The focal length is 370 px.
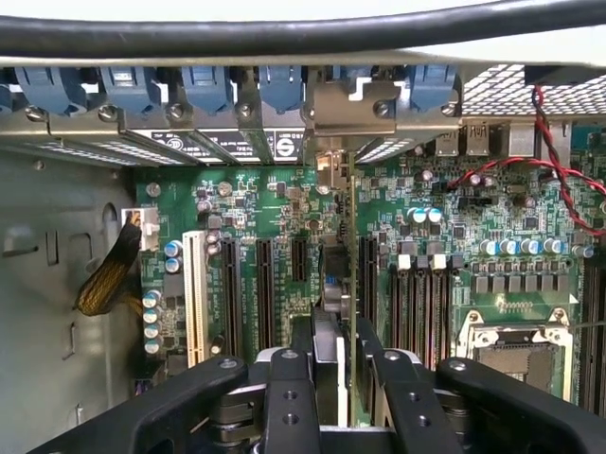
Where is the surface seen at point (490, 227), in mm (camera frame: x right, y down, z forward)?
(115, -2, 228)

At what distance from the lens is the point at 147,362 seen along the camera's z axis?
0.223 meters

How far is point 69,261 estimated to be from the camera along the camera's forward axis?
165mm

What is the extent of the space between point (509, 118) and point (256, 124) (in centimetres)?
14.4

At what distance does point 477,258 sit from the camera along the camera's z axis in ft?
0.753

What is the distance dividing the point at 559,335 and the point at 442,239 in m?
0.095

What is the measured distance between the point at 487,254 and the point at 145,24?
0.729 feet

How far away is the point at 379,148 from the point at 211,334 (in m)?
0.150

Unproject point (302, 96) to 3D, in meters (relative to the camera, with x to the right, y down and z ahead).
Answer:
(0.000, -0.038, 0.105)

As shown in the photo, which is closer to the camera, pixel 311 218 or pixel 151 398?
pixel 151 398

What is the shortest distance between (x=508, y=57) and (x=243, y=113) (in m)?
0.069

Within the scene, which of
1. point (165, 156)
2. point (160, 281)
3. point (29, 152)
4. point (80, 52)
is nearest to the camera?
point (80, 52)

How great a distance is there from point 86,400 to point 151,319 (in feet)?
0.170

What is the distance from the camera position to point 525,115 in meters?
0.186

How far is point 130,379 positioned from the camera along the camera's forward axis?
22.0 cm

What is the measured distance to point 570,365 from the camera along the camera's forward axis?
236mm

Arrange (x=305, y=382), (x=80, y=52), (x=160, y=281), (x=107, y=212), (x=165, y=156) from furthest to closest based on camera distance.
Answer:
(x=160, y=281), (x=107, y=212), (x=165, y=156), (x=305, y=382), (x=80, y=52)

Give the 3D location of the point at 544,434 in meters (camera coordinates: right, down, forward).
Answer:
(0.052, 0.044, 0.079)

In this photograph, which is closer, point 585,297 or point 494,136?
point 494,136

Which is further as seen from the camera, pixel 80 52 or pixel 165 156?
pixel 165 156

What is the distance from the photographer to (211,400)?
9.5 cm

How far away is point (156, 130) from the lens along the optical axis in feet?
0.371

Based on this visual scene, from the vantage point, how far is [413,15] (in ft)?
0.226
